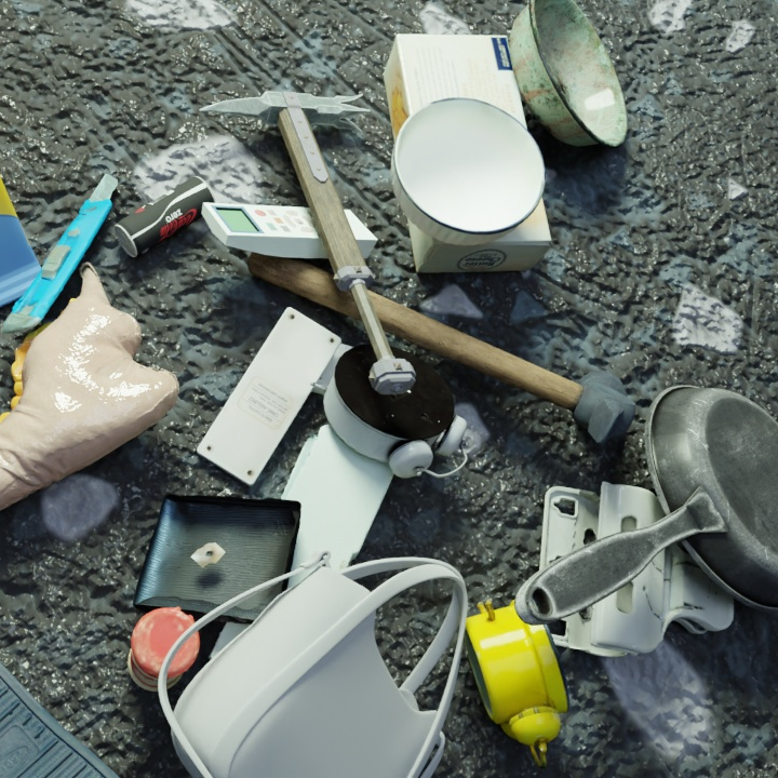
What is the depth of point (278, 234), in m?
0.779
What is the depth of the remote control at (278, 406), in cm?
76.4
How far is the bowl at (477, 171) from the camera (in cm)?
77.0
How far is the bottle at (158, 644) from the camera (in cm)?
65.1
